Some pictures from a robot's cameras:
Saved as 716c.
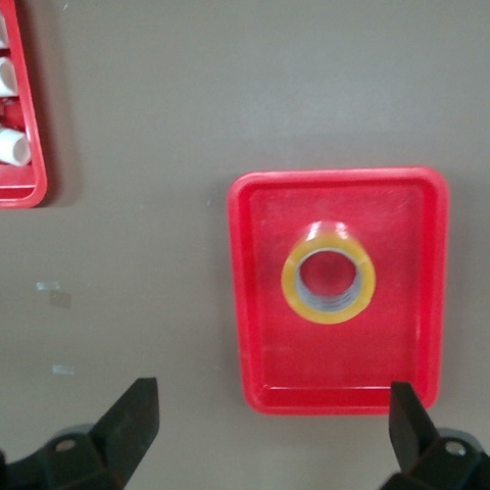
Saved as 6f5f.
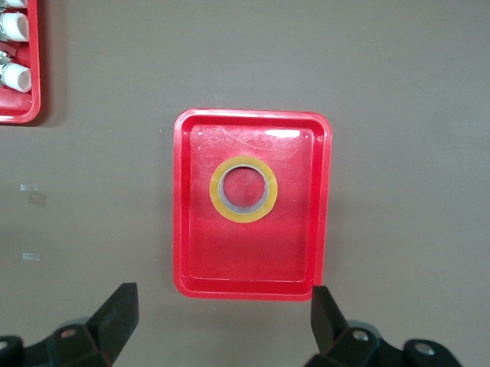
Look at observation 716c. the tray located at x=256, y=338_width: 10.4 in
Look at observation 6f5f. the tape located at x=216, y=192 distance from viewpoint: 19.1 in
